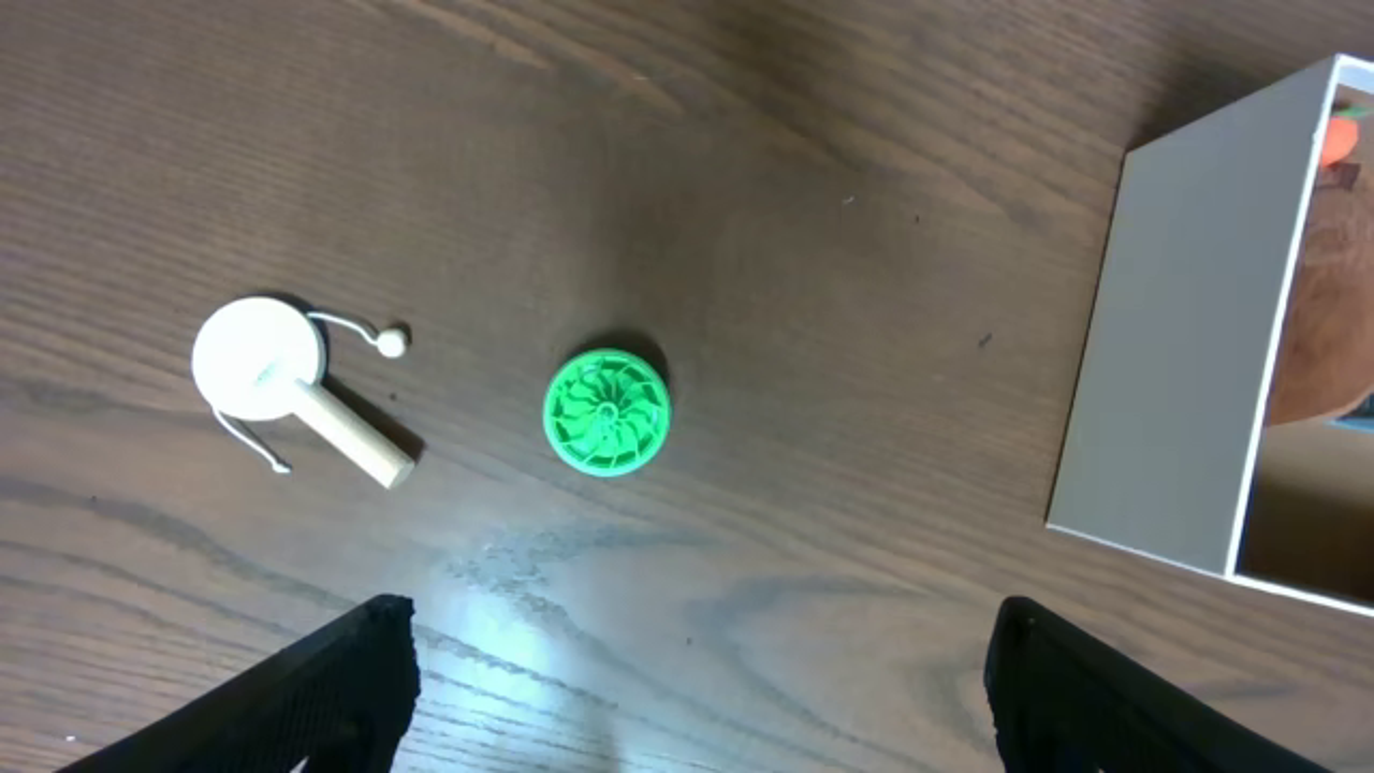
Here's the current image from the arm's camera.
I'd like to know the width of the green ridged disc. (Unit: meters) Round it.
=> 0.05 metres
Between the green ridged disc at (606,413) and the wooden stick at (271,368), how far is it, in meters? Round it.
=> 0.14 metres
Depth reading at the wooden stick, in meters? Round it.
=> 0.29 metres
